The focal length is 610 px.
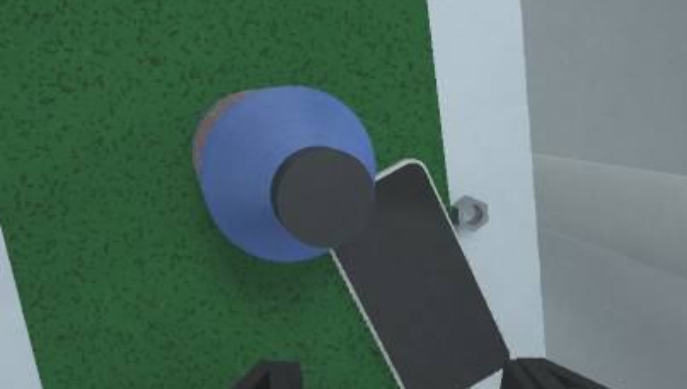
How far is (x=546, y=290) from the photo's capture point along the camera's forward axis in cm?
115.0

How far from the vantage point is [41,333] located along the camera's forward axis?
34.1 cm

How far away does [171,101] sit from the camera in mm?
342

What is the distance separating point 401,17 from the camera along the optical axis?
0.37m

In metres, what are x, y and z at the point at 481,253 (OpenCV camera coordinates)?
(0.088, 0.039, 0.413)

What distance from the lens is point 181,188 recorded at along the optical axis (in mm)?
351

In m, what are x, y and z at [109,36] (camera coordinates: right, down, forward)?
(-0.132, -0.089, 0.328)

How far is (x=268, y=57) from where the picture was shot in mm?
354

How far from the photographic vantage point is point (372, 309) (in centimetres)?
38.8

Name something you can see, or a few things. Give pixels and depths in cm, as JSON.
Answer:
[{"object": "phone", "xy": [421, 292], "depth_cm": 39.5}, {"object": "bottle", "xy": [302, 186], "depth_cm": 17.9}, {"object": "nut", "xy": [478, 215], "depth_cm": 40.1}]

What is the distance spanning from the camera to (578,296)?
1.17m
